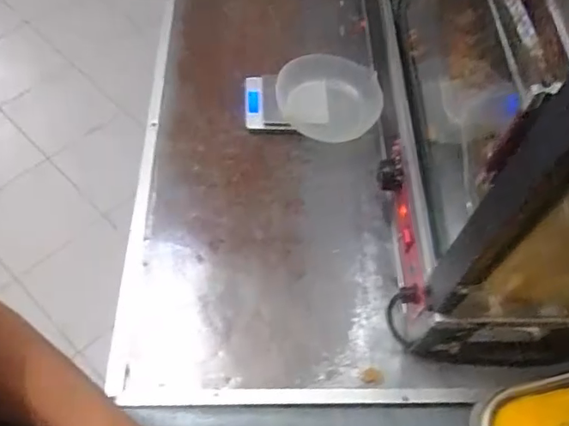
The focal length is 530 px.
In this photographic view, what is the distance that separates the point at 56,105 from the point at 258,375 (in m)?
1.560

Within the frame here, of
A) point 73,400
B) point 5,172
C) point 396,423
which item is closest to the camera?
point 73,400

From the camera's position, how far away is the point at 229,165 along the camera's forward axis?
76.4 centimetres

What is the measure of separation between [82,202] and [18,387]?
1.346 meters

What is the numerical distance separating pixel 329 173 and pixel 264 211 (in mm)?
110

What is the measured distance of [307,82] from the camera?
0.810 metres

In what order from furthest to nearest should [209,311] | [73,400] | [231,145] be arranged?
[231,145]
[209,311]
[73,400]

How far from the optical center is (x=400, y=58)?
0.748 meters

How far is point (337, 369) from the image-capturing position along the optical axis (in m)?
0.615

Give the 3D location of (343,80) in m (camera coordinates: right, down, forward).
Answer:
(0.089, -0.198, 0.792)

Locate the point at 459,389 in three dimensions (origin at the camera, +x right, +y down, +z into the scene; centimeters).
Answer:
(20.4, 20.6, 60.5)

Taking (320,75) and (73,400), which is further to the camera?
(320,75)

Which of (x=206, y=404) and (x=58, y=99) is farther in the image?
(x=58, y=99)

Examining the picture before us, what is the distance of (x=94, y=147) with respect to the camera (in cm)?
174.0

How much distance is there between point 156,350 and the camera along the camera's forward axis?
617 mm

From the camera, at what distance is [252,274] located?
684mm

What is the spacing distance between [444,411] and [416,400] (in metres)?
0.032

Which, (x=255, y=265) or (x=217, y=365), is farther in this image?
(x=255, y=265)

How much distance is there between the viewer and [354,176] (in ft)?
2.490

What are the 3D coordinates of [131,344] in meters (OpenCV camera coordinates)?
(-0.178, 0.154, 0.618)

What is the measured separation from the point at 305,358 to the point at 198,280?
0.168m

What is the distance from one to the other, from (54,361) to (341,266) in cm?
37.5

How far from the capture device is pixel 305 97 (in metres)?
0.800
